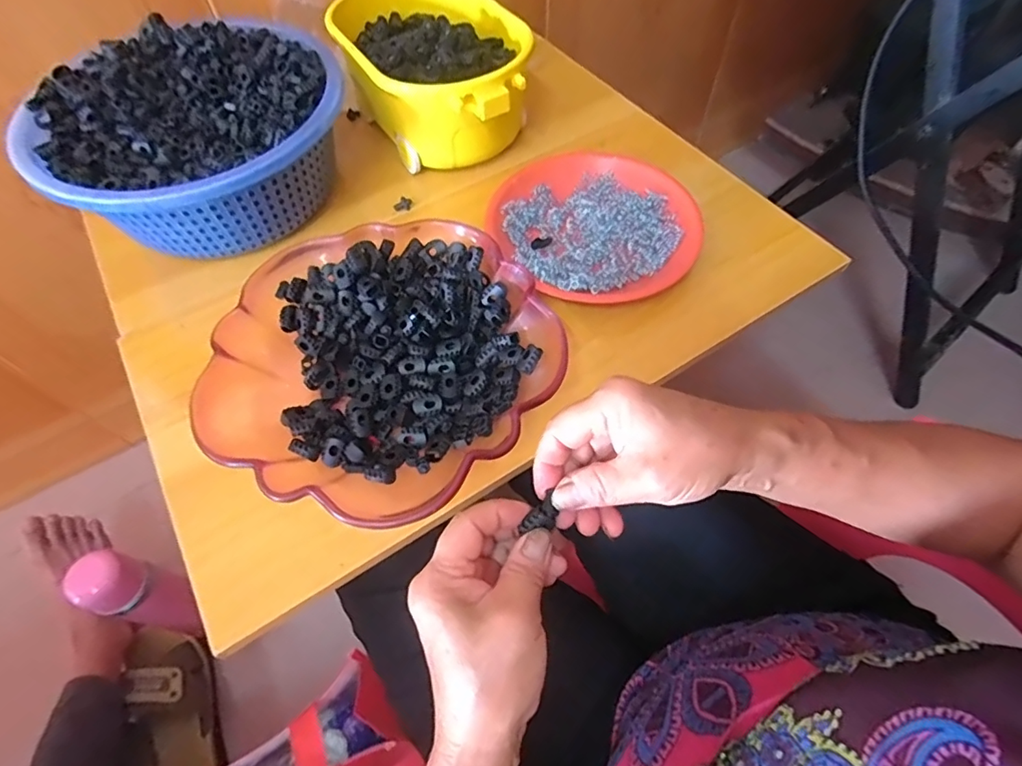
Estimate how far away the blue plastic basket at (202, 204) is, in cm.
49.7
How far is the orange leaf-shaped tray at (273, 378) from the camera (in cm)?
39.9
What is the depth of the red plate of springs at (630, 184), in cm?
50.5
